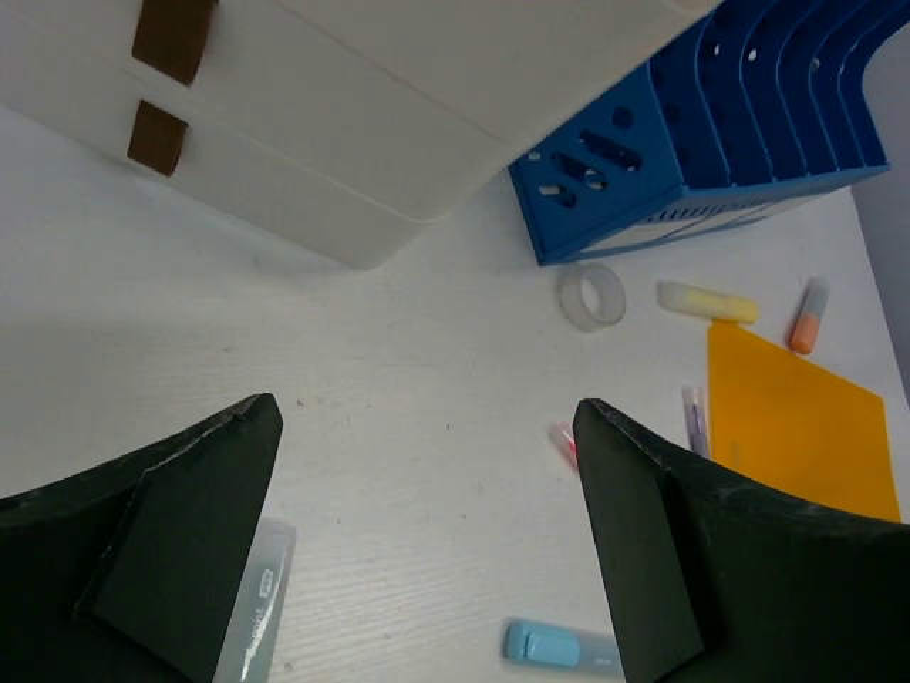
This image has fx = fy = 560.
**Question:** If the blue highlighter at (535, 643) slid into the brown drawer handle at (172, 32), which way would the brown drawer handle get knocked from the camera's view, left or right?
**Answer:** left

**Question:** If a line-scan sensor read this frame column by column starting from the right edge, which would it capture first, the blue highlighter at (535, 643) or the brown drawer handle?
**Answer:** the blue highlighter

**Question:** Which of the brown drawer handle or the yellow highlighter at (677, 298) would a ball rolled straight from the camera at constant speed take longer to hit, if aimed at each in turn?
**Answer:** the yellow highlighter

